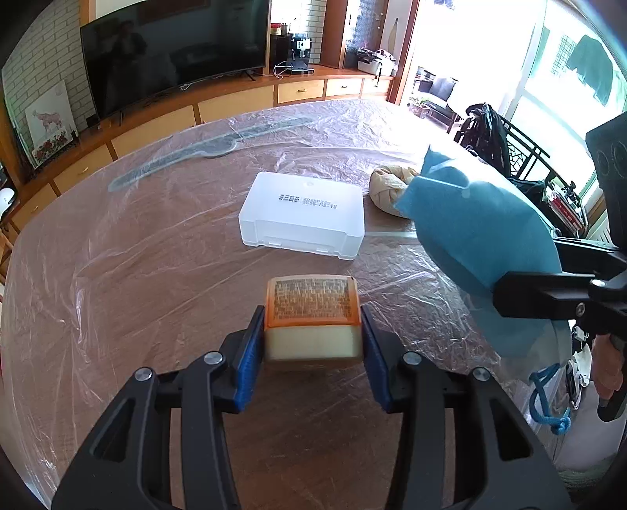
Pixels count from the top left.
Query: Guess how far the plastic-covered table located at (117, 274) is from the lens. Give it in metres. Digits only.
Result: 0.14
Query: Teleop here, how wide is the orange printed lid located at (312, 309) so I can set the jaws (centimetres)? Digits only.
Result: 2
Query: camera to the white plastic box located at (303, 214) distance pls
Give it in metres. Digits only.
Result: 0.15
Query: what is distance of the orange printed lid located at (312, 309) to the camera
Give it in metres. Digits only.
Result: 0.10
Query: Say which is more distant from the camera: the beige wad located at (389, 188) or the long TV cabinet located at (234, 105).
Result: long TV cabinet
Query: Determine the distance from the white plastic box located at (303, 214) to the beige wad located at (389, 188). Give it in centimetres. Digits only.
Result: 7
